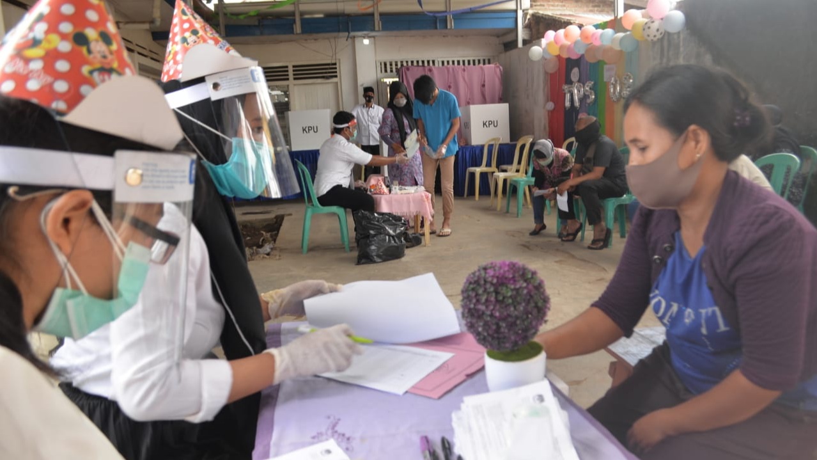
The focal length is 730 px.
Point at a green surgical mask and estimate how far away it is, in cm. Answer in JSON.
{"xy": [85, 304], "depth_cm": 79.9}
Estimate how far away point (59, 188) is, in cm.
73.6
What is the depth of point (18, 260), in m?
0.77
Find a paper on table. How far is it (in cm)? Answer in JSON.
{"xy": [387, 310], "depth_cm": 122.8}
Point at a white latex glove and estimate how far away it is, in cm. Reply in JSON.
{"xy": [315, 354], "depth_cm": 106.5}
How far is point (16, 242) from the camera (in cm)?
75.8
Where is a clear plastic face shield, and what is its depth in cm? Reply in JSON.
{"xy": [243, 134], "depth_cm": 141.2}
